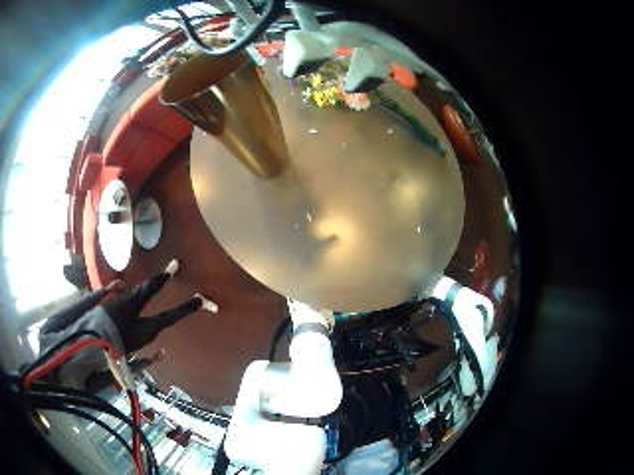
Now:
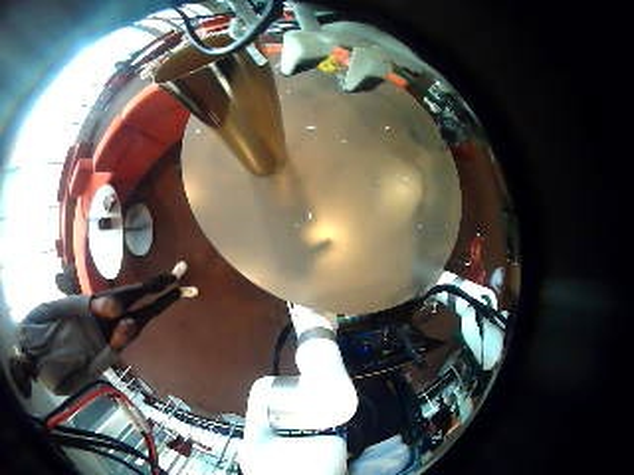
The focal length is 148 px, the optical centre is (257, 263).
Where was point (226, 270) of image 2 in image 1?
[231, 265]
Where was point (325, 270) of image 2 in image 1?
[325, 269]
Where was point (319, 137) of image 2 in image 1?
[322, 138]
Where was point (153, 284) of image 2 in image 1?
[161, 276]
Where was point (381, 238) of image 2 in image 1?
[380, 240]
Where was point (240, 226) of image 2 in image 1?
[244, 225]
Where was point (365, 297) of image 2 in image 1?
[362, 298]
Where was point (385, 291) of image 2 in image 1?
[383, 293]
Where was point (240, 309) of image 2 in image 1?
[245, 304]
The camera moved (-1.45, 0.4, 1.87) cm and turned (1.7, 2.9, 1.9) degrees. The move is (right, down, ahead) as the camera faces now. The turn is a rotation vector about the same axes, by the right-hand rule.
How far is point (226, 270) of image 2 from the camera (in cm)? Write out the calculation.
Same point in image 1: (231, 265)
Lens distortion: small
Without the rotation = (231, 265) rotated by (-1.7, -2.9, -1.9) degrees = (223, 270)
Parallax in x = 223 - 226 = -3 px, too small to triangulate
Depth by eye: about 125.5 cm
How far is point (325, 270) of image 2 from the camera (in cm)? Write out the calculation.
Same point in image 1: (325, 269)
Lens distortion: small
Without the rotation = (325, 269) rotated by (-1.7, -2.9, -1.9) degrees = (316, 271)
Parallax in x = 316 - 325 = -9 px, too small to triangulate
Depth by eye: about 31.7 cm
